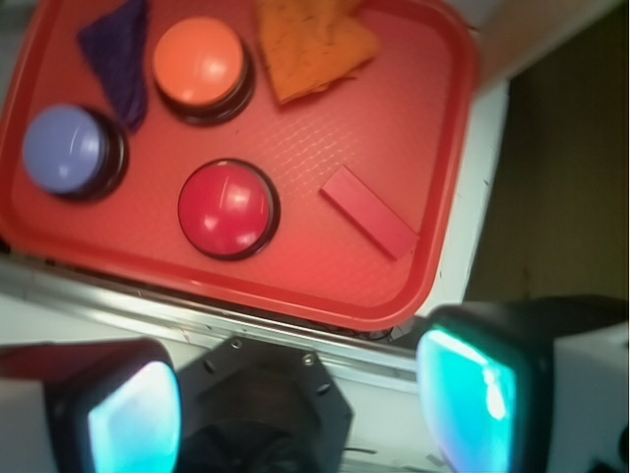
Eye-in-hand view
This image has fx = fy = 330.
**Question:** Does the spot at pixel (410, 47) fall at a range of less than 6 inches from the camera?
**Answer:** no

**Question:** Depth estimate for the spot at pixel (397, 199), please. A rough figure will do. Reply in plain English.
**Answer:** Roughly 12 inches from the viewpoint.

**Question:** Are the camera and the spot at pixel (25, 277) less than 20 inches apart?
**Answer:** yes

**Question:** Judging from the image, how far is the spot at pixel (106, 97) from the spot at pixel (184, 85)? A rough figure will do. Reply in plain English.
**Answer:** It's about 3 inches.

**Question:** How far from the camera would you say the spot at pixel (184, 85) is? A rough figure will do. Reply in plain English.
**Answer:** The camera is 10 inches from the spot at pixel (184, 85).

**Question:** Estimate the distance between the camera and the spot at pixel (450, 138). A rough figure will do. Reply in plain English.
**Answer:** Somewhere near 11 inches.

